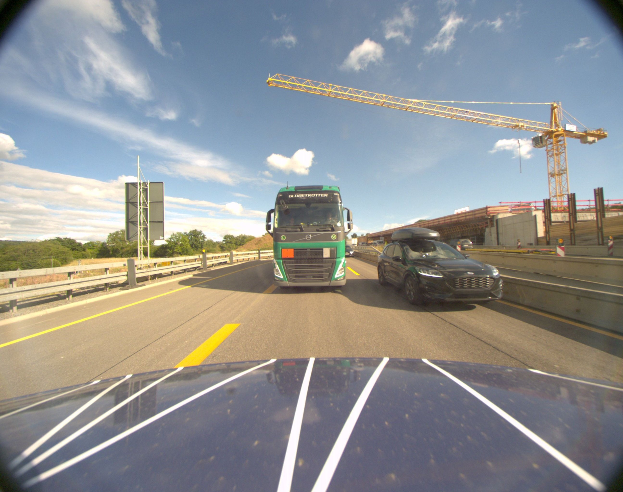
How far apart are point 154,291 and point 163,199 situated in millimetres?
4916

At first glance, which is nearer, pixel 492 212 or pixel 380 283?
pixel 380 283

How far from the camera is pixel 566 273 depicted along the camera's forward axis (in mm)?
8050

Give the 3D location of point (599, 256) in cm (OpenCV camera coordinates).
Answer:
(2121, 58, 1619)

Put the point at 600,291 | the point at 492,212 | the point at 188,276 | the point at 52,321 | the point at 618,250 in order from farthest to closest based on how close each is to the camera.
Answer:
the point at 492,212, the point at 618,250, the point at 188,276, the point at 600,291, the point at 52,321

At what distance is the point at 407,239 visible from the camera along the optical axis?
696cm

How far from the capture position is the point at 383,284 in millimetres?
7865

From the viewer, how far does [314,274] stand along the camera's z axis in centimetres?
685

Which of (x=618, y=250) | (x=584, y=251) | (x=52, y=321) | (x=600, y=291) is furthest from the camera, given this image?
(x=584, y=251)

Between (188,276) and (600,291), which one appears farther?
(188,276)

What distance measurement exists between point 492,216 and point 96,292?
133 feet

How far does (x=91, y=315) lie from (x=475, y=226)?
4427 cm

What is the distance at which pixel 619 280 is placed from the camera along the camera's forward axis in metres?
6.40

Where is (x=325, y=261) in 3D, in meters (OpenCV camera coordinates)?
(0.42, 0.42, 7.28)

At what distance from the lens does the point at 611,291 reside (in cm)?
662

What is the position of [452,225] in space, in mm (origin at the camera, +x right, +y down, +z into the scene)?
(25765, -4172, 40254)

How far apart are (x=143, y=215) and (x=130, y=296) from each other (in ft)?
16.1

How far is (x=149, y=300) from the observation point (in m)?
7.62

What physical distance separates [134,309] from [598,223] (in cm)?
3288

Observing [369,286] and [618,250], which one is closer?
[369,286]

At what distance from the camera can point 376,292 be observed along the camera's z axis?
764cm

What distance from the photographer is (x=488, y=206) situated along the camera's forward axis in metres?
30.4

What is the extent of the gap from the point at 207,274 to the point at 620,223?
32.1 m
